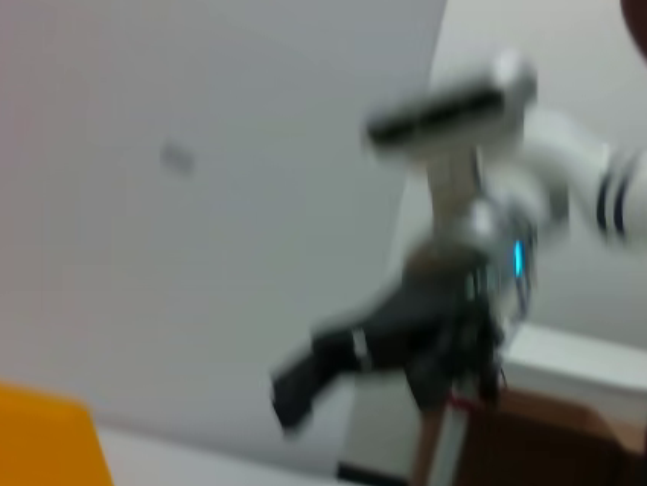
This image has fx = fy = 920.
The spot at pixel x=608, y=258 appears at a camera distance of 268.3 centimeters.
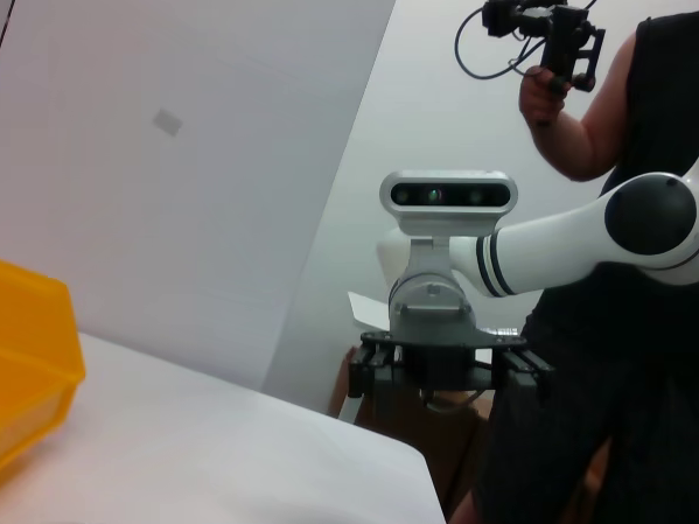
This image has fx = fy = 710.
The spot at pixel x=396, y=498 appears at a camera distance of 65.6 centimeters.
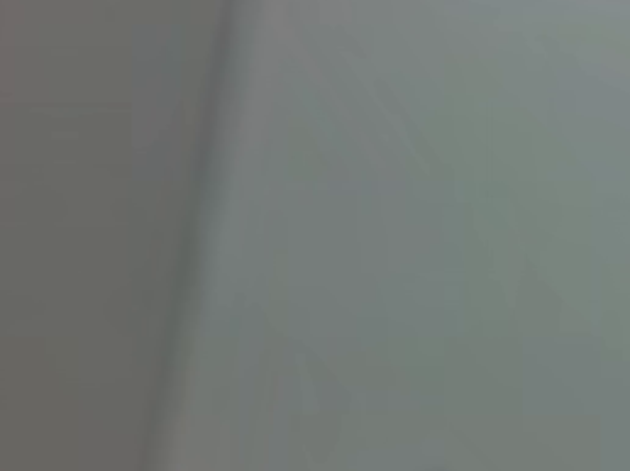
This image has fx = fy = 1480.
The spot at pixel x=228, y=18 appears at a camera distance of 96.0 centimeters.
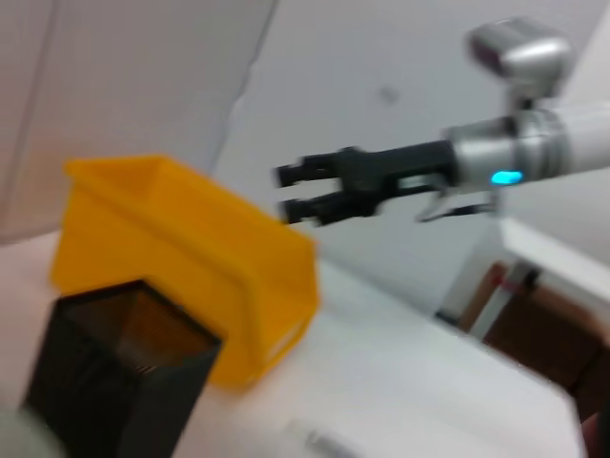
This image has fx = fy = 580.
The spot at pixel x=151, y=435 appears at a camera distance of 33.7 centimeters.
